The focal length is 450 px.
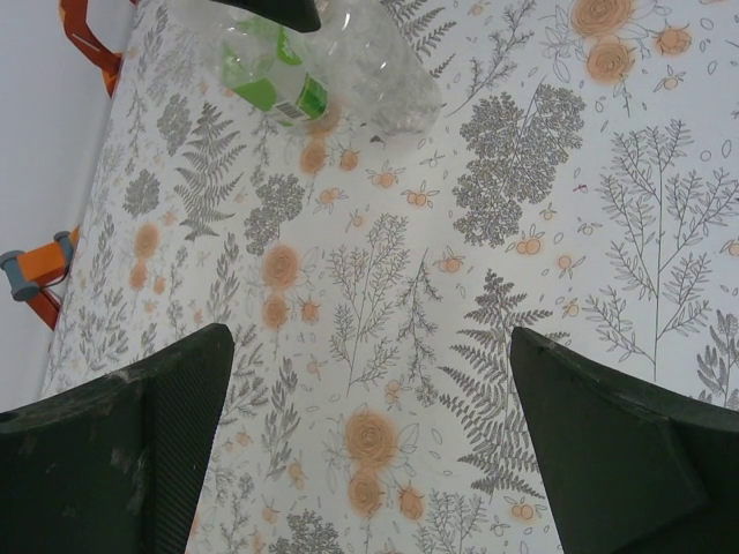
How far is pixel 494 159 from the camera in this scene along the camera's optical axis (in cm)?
34.6

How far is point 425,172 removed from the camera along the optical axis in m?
0.371

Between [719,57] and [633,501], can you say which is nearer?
[633,501]

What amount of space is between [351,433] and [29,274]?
48.0 cm

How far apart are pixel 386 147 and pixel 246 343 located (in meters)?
0.222

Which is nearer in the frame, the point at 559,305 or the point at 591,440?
the point at 591,440

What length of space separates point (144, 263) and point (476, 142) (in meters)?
0.382

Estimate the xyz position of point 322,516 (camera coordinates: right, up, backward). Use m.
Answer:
(-0.035, -0.197, -0.371)

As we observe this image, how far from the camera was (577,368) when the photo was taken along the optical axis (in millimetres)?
108

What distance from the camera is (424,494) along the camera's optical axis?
1.104 ft

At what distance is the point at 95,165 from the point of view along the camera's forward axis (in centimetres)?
59.9

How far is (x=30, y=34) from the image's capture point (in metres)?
0.526

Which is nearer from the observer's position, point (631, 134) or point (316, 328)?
point (631, 134)

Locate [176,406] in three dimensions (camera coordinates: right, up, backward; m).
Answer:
(-0.041, -0.028, -0.097)

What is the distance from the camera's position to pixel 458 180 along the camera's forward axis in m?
0.357

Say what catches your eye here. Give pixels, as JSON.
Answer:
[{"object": "green-labelled bottle", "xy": [301, 72]}]

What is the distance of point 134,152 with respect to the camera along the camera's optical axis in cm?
54.5

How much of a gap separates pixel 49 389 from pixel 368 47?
562 mm
